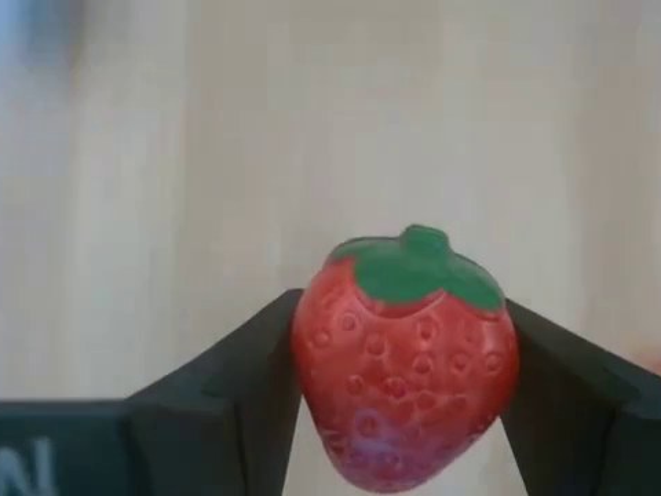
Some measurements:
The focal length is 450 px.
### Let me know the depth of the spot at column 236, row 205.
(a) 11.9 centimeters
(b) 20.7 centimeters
b

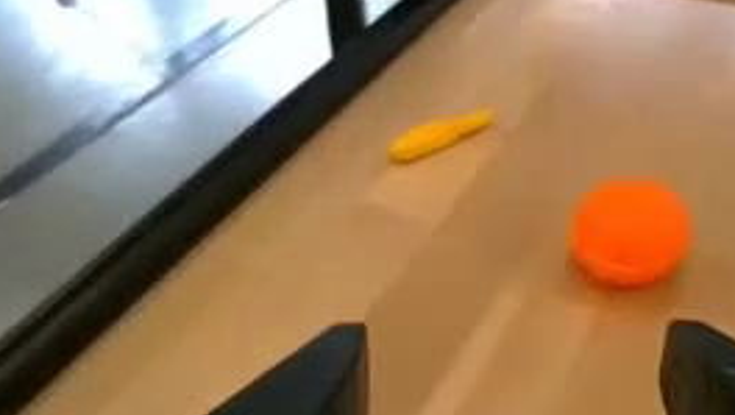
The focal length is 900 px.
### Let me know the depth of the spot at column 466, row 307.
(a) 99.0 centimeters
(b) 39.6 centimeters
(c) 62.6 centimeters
b

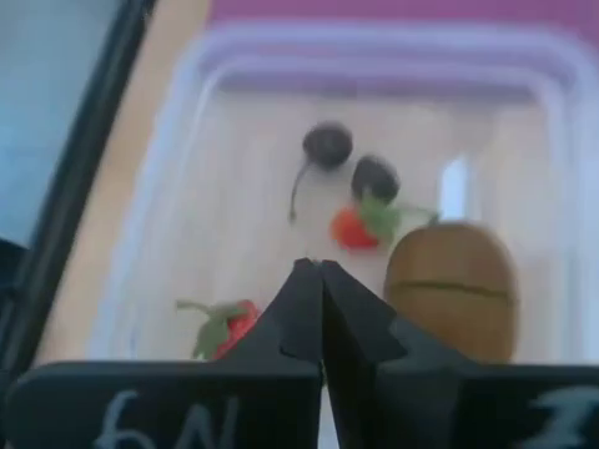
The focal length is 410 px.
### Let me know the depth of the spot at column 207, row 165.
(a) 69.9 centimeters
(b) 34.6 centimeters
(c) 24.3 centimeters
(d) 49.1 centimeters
c

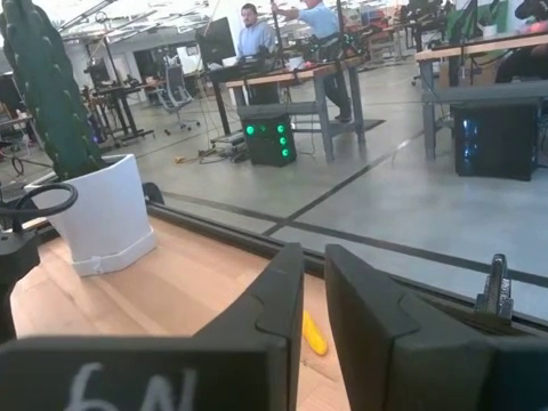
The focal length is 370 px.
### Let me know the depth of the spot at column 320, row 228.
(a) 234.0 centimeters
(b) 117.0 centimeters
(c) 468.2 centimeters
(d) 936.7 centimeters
a

